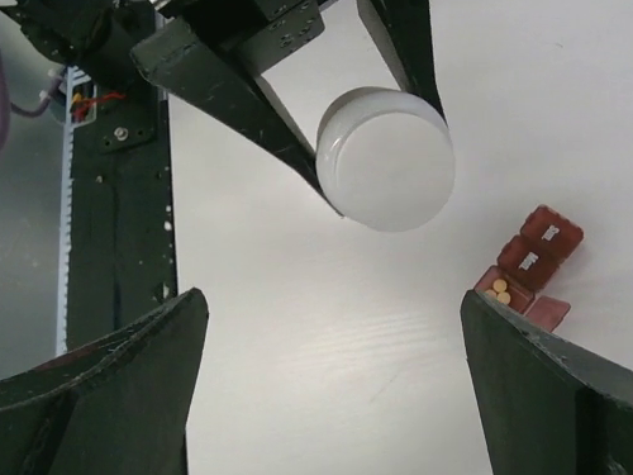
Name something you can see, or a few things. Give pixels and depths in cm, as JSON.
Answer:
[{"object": "containers", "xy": [533, 259], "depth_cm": 35.4}]

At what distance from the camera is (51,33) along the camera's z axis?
44.7 cm

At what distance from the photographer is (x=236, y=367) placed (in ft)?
1.407

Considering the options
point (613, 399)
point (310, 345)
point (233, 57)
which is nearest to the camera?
point (613, 399)

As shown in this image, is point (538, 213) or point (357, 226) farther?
point (357, 226)

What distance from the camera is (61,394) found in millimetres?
77

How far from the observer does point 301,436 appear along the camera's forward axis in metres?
0.395

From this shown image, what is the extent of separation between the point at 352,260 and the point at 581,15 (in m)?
0.295

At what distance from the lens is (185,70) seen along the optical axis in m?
0.158

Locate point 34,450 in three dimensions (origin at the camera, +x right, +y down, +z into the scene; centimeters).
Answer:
(-3.7, 2.8, 6.7)

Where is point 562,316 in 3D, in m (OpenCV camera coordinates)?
(0.158, 0.050, 0.308)

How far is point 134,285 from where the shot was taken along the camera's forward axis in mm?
482

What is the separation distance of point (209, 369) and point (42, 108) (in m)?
0.368

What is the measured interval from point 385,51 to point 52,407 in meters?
0.180

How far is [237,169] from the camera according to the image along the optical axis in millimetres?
486

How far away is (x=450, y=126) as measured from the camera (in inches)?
16.90

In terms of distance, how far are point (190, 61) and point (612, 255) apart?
337 millimetres

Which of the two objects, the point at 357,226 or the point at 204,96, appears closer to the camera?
the point at 204,96
